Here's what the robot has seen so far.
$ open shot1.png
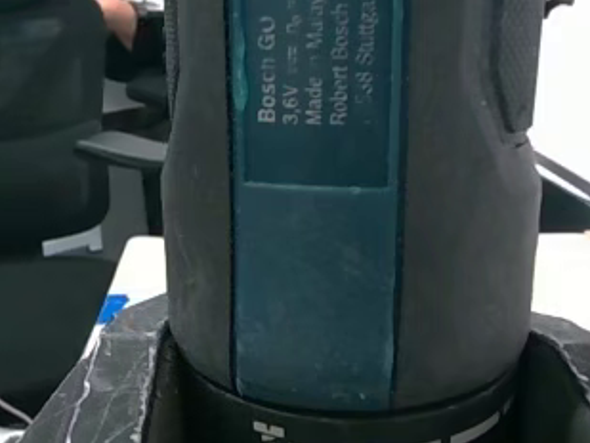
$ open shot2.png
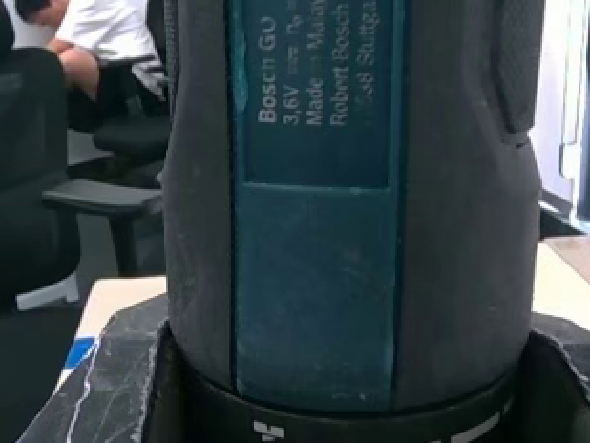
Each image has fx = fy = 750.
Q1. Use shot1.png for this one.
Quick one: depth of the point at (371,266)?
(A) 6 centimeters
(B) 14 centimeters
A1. (A)

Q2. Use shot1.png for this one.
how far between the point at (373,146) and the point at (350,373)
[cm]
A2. 2 centimeters

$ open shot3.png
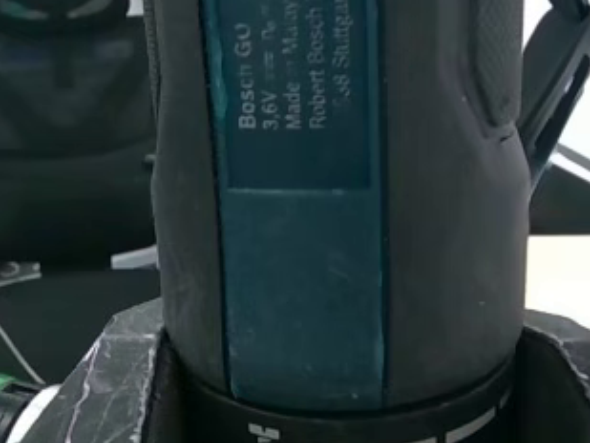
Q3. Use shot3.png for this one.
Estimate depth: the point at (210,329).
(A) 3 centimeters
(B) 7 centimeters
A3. (B)

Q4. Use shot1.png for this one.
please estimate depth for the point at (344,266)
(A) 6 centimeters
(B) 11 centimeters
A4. (A)

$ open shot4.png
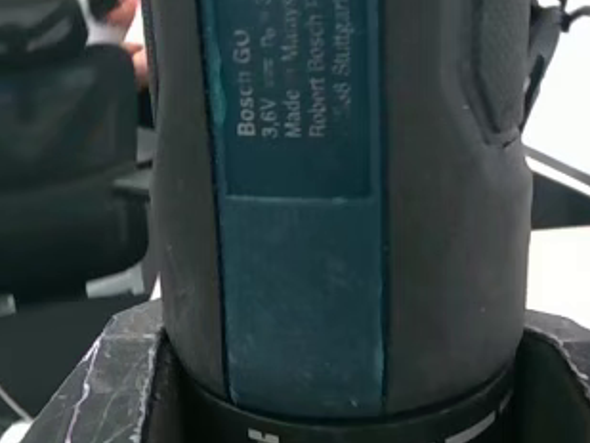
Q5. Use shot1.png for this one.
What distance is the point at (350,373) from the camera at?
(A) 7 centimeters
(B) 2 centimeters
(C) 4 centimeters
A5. (A)

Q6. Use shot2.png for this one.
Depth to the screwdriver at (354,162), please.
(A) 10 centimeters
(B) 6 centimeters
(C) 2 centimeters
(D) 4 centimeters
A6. (B)

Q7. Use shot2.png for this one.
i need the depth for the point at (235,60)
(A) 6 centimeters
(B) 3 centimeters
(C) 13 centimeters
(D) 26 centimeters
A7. (A)

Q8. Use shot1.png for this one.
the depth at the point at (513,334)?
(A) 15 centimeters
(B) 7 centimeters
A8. (B)

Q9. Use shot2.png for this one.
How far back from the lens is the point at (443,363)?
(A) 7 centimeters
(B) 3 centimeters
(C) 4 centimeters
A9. (A)

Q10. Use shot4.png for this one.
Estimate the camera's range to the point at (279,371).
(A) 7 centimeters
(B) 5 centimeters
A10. (A)

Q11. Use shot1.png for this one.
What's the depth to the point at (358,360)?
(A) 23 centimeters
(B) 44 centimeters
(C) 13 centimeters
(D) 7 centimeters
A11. (D)

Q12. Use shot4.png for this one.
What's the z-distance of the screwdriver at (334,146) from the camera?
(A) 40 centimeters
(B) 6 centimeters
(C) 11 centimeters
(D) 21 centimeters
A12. (B)

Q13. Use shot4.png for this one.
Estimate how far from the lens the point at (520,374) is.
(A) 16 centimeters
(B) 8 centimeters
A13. (B)

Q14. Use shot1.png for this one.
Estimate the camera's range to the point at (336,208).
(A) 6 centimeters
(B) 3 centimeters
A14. (A)

